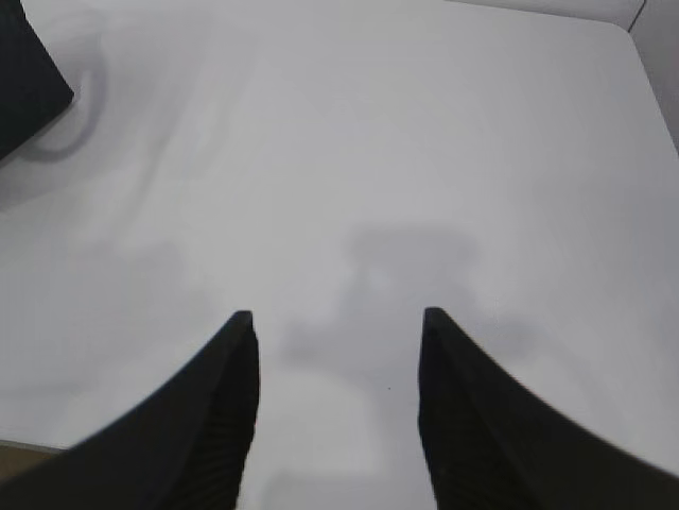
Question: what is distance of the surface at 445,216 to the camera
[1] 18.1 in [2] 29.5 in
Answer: [1] 18.1 in

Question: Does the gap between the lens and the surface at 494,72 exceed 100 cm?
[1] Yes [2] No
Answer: [2] No

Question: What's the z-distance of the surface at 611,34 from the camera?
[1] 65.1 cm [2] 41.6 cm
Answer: [1] 65.1 cm

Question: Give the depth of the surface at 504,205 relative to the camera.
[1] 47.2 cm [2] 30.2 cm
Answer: [1] 47.2 cm

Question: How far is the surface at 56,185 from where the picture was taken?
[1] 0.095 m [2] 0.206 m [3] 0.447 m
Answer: [3] 0.447 m

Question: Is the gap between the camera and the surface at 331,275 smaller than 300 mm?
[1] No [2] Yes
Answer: [1] No

